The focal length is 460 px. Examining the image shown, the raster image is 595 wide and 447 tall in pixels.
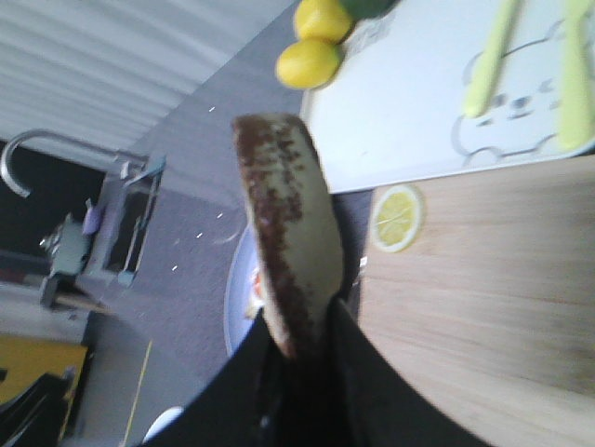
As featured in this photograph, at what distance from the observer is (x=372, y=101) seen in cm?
48.6

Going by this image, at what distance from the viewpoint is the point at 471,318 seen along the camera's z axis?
0.296 meters

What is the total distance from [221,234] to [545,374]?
568 mm

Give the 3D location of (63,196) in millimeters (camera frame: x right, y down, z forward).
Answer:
(-1054, -76, 2104)

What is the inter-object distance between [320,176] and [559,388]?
0.214 m

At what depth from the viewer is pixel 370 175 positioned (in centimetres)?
45.0

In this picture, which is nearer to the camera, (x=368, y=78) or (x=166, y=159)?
(x=368, y=78)

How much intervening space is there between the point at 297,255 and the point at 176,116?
4.184ft

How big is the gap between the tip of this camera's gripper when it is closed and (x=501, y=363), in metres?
0.202

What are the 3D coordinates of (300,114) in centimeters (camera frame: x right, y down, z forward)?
(0.8, -13.5, 62.5)

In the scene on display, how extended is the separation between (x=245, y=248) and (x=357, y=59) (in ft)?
0.899

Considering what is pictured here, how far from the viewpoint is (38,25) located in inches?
40.03

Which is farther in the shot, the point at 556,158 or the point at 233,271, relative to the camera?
the point at 233,271

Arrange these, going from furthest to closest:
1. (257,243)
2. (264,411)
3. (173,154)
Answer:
1. (173,154)
2. (257,243)
3. (264,411)

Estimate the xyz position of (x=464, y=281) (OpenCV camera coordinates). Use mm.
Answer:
(114, 46, 308)

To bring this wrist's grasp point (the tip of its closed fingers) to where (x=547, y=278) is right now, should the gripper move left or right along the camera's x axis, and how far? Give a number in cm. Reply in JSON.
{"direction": "right", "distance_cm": 14.1}

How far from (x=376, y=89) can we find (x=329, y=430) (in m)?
0.432

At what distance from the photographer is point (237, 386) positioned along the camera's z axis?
0.077m

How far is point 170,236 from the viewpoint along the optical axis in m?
1.006

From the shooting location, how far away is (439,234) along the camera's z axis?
0.339 metres

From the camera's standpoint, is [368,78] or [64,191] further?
[64,191]

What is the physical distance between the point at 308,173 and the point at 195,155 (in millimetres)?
952

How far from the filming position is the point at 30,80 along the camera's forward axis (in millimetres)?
1344

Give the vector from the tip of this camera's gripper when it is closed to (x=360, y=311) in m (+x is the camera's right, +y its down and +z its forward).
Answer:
(0.053, 0.052, 0.272)

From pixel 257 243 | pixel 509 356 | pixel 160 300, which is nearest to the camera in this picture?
pixel 257 243

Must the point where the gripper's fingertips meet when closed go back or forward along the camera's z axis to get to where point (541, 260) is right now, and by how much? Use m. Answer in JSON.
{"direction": "forward", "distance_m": 0.152}

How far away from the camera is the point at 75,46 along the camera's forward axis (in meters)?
1.081
